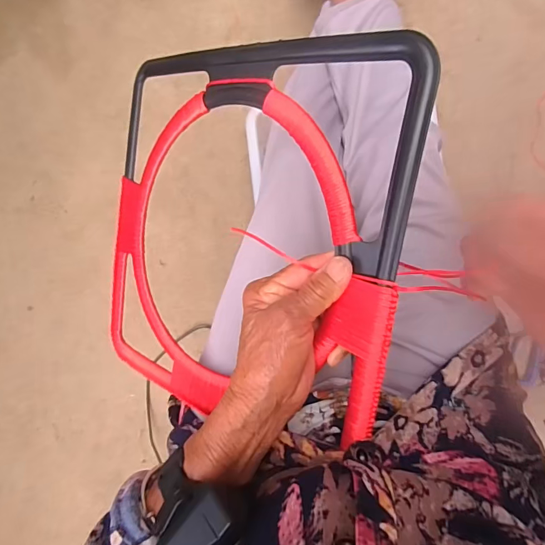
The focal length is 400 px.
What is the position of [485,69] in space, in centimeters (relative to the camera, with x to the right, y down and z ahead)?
(37.3, -35.7, 69.4)

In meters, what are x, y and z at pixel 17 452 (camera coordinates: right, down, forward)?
(-0.538, 0.380, 0.835)

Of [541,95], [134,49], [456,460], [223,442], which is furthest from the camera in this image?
[134,49]

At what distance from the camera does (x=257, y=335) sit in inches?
10.25

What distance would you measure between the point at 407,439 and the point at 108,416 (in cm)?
64.0

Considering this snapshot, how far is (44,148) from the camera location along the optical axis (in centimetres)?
77.8

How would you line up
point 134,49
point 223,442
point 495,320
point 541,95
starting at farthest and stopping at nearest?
point 134,49 > point 541,95 > point 495,320 > point 223,442

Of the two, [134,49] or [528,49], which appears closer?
[528,49]

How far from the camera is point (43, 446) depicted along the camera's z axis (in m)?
0.80

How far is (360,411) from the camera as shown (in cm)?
29.1

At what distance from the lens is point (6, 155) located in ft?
2.57

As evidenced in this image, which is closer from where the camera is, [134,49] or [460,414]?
[460,414]

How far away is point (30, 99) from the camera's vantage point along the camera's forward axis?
0.77m

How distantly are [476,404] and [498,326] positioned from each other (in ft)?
0.27

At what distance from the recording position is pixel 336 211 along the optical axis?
0.28 meters

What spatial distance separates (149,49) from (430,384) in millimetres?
769

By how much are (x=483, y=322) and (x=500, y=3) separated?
63.4 cm

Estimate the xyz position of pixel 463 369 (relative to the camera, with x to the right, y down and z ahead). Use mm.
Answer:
(168, 86, 349)

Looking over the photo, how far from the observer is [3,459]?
2.807 ft

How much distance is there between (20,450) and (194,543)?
0.81 meters

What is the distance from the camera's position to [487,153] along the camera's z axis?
0.70 metres

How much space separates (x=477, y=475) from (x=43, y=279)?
80.1 cm
